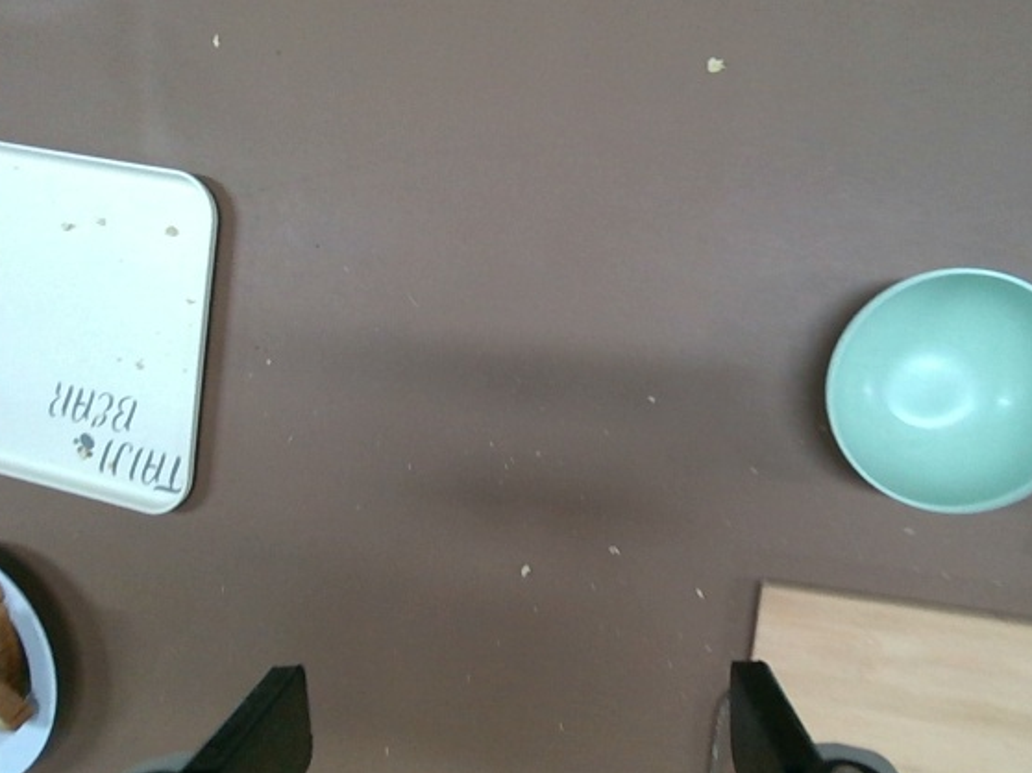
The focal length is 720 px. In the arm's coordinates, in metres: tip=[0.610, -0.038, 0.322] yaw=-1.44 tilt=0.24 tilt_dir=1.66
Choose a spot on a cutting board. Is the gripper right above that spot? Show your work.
Cutting board: at (947, 692)
Where the gripper would land: (663, 450)
Offset right in the picture ≈ 0.178 m
Offset up in the picture ≈ -0.149 m
Picture right, in the arm's axes = (cos(yaw), sin(yaw)) = (cos(-1.44), sin(-1.44)) = (0.130, -0.991)
Picture up, in the arm's axes = (-sin(yaw), cos(yaw)) = (0.991, 0.130)
Move = offset right · picture right + offset up · picture up = 0.178 · (0.130, -0.991) + (-0.149) · (0.991, 0.130) = (-0.125, -0.196) m
Goal = tip + move = (0.610, -0.038) + (-0.125, -0.196) = (0.485, -0.234) m
Length of the move = √((-0.125)² + (-0.196)²) = 0.232 m
Lined up (within 0.02 m)? 0.232 ≥ 0.02, so no
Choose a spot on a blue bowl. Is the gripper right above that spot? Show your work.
Blue bowl: at (960, 378)
Where the gripper would land: (663, 450)
Offset right in the picture ≈ 0.176 m
Offset up in the picture ≈ 0.048 m
Picture right, in the arm's axes = (cos(yaw), sin(yaw)) = (cos(-1.44), sin(-1.44)) = (0.130, -0.991)
Picture up, in the arm's axes = (-sin(yaw), cos(yaw)) = (0.991, 0.130)
Move = offset right · picture right + offset up · picture up = 0.176 · (0.130, -0.991) + 0.048 · (0.991, 0.130) = (0.070, -0.168) m
Goal = tip + move = (0.610, -0.038) + (0.070, -0.168) = (0.680, -0.206) m
Length of the move = √(0.070² + (-0.168)²) = 0.182 m
Lined up (within 0.02 m)? 0.182 ≥ 0.02, so no
